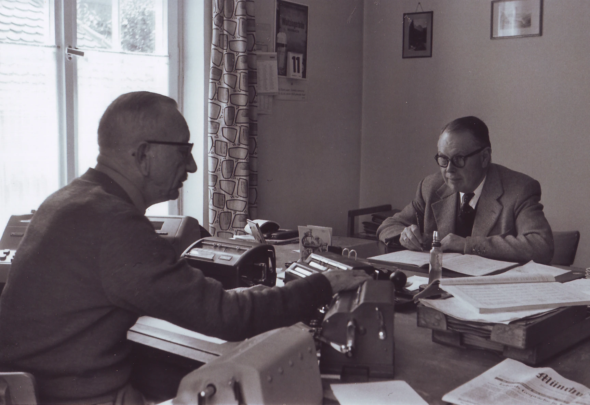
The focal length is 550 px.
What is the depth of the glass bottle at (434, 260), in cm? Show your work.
Opposite edges: (437, 231), (435, 280)
True span ≈ 15.5 cm
Span in the image = √((437 − 435)² + (280 − 231)²) = 49 px
Distance from the camera = focal length × true span ÷ span in the image = 550 × 15.5 ÷ 49 = 174.0 cm
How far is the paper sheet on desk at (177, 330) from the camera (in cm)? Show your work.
Opposite edges: (138, 318), (226, 341)
True span ≈ 23.1 cm
Span in the image = √((226 − 138)² + (341 − 318)²) = 91 px
Distance from the camera = focal length × true span ÷ span in the image = 550 × 23.1 ÷ 91 = 139.6 cm
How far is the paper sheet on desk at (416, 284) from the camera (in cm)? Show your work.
Opposite edges: (407, 280), (428, 280)
True span ≈ 6.9 cm
Span in the image = 428 − 407 = 21 px
Distance from the camera = focal length × true span ÷ span in the image = 550 × 6.9 ÷ 21 = 180.7 cm
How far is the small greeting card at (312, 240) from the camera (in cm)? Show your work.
Opposite edges: (302, 225), (302, 260)
True span ≈ 12.7 cm
Span in the image = 260 − 225 = 35 px
Distance from the camera = focal length × true span ÷ span in the image = 550 × 12.7 ÷ 35 = 199.6 cm
